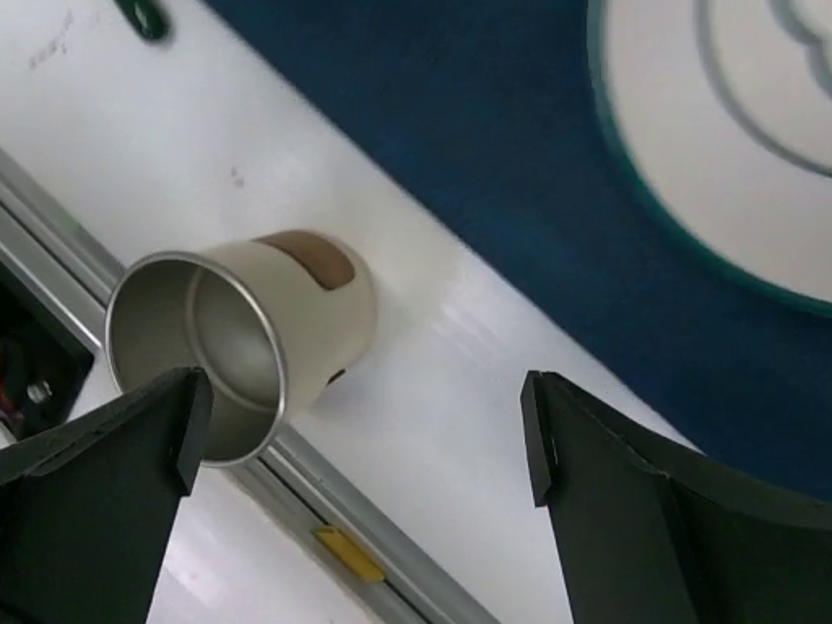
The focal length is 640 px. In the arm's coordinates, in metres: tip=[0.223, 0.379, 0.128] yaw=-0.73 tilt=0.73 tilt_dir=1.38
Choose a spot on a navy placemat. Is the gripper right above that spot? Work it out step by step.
Navy placemat: pixel (433, 31)
Going straight down, the gripper lands at: (498, 284)
Error right in the image ≈ -0.026 m
Error up in the image ≈ 0.092 m
Image right, in the arm's axes = (cos(yaw), sin(yaw)) = (cos(-0.73), sin(-0.73)) = (0.745, -0.667)
Image up, in the arm's axes = (-sin(yaw), cos(yaw)) = (0.667, 0.745)
Move = error right × image right + error up × image up = -0.026 × (0.745, -0.667) + 0.092 × (0.667, 0.745) = (0.042, 0.086) m
Target = tip + move = (0.223, 0.379) + (0.042, 0.086) = (0.265, 0.465) m
Length of the move = √(0.042² + 0.086²) = 0.096 m
Lined up (within 0.02 m)? 0.096 ≥ 0.02, so no
